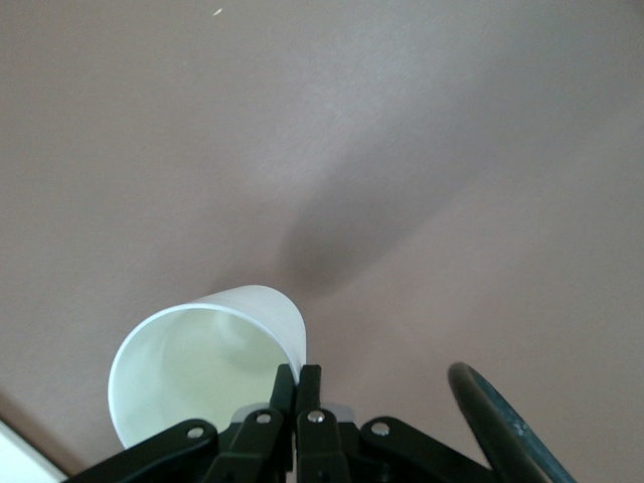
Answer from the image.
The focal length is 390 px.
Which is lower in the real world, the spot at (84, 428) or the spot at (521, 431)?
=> the spot at (84, 428)
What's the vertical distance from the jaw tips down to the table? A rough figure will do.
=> about 13 centimetres
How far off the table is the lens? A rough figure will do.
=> about 28 centimetres
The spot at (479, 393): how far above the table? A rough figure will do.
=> about 19 centimetres
